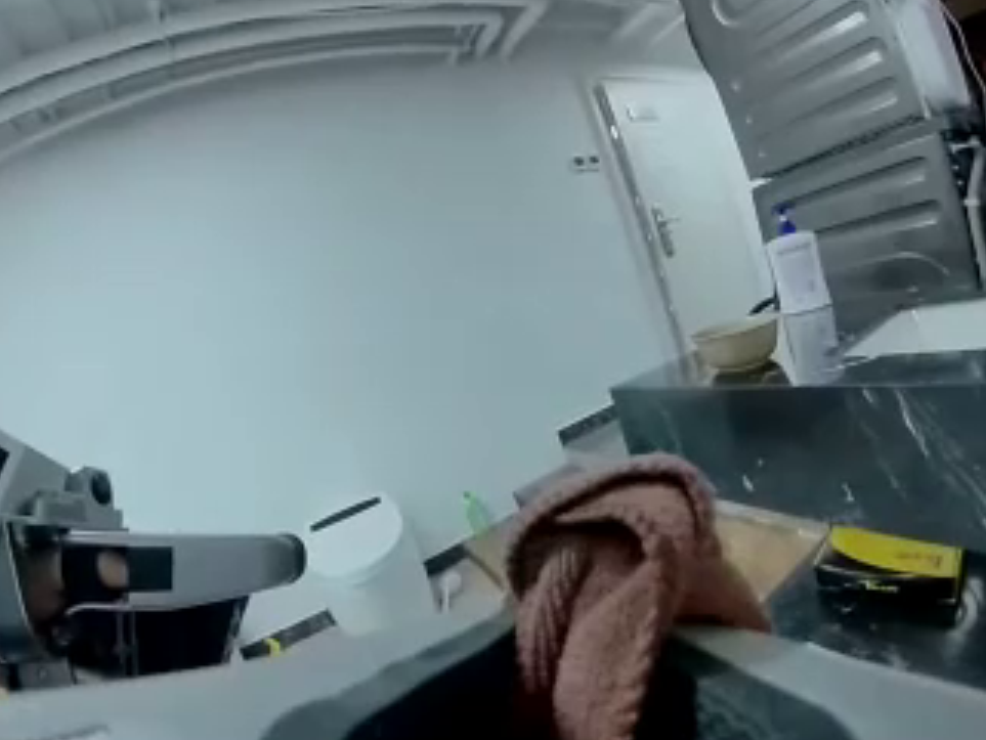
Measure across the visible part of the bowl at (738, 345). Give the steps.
Actual size: about 9.4 cm
Opposite edges: (699, 356), (776, 337)
Size in pixels = sqrt((776 - 699)^2 + (356 - 337)^2) = 79 px
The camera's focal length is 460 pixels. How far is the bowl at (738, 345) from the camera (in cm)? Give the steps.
Distance = focal length * actual size / size in pixels = 460 * 9.4 / 79 = 54.7 cm
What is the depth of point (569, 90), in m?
2.63
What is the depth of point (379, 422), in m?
2.06
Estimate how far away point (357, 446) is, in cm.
200.6
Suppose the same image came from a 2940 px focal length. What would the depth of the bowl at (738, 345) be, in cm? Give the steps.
Distance = focal length * actual size / size in pixels = 2940 * 9.4 / 79 = 349.8 cm
